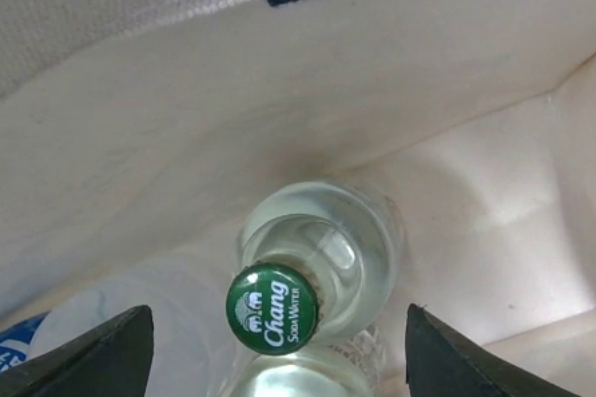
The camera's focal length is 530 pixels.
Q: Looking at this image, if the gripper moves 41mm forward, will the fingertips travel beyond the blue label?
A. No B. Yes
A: B
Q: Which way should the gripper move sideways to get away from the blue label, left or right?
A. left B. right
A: B
